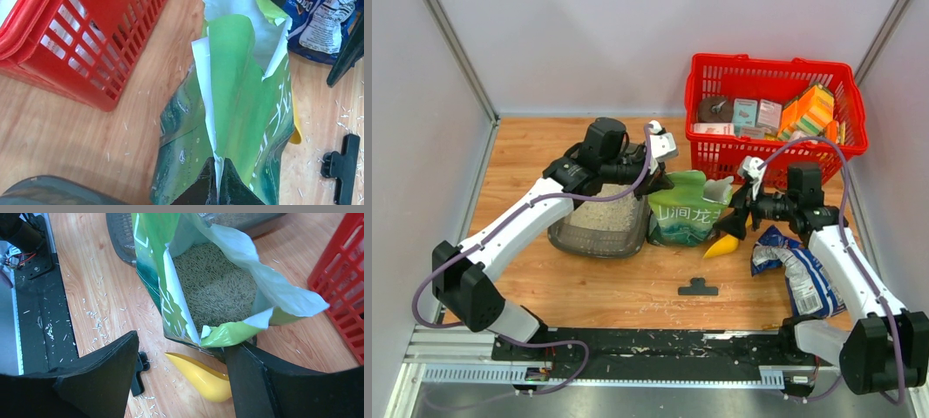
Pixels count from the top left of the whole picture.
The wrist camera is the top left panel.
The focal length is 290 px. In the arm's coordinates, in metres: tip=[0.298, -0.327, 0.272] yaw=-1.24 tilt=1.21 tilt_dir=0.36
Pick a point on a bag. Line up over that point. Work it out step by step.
Bag: pixel (247, 101)
Going straight down, the gripper lands at: (218, 164)
Error right in the image: about 0.015 m
Error up in the image: about 0.035 m
Image right, in the arm's axes = (cos(yaw), sin(yaw)) = (cos(-1.24), sin(-1.24)) = (0.325, -0.946)
Image up, in the arm's axes = (-sin(yaw), cos(yaw)) = (0.946, 0.325)
Move = error right * image right + error up * image up = 0.015 * (0.325, -0.946) + 0.035 * (0.946, 0.325) = (0.038, -0.003) m
New position = tip + move = (0.298, -0.327) + (0.038, -0.003) = (0.336, -0.330) m
Distance to move = sqrt(0.038^2 + (-0.003)^2) = 0.038 m
Lined up before moving (within 0.02 m)? 0.038 >= 0.02, so no
